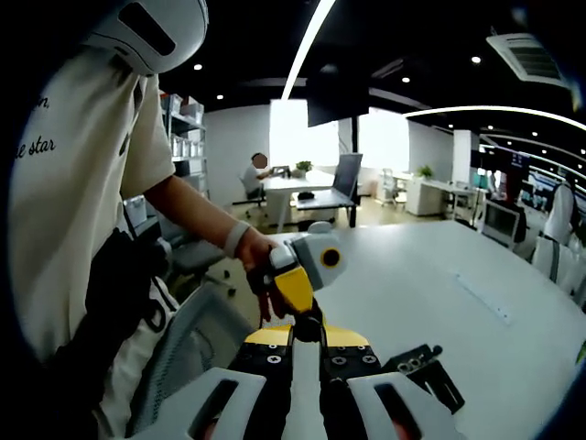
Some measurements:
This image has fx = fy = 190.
Q1. i need the depth for the spot at (237, 299)
A1. The picture puts the spot at (237, 299) at a depth of 4.9ft.

Q2. How far apart are the spot at (391, 182) and the spot at (378, 166) in real space, point to point?
A2. The distance from the spot at (391, 182) to the spot at (378, 166) is 2.4ft.

Q3. 7ft — is the spot at (214, 117) closer than that to the camera? Yes or no?
A3. no

Q4. i need the depth for the spot at (272, 127)
A4. In this image, the depth of the spot at (272, 127) is roughly 12.8ft.

Q5. how far away is the spot at (391, 182) from the camera in this shot
A5. The spot at (391, 182) sits 14.2ft from the camera.

Q6. Compute the depth of the spot at (232, 201) in camera coordinates.
A6. Looking through the camera, the spot at (232, 201) is about 14.0ft away.

Q7. From where the camera sits, does the spot at (378, 166) lie nearer than the spot at (366, 209)? Yes or no?
A7. no

